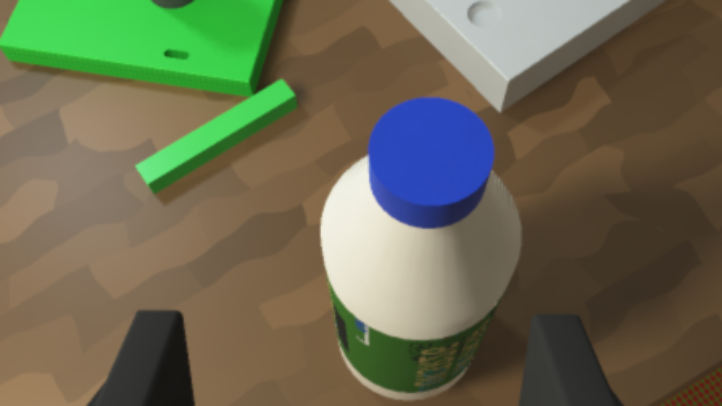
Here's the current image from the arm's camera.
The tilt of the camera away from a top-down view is 26 deg.
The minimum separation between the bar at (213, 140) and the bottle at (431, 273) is 9.3 cm.
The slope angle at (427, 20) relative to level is 90 deg.
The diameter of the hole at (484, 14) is 1.6 cm.
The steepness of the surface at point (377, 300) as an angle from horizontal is 61 deg.
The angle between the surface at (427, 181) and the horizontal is 0 deg.
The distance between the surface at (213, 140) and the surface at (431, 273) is 18.0 cm.
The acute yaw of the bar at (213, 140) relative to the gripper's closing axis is 36 deg.
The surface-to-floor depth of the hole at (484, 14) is 0.4 cm.
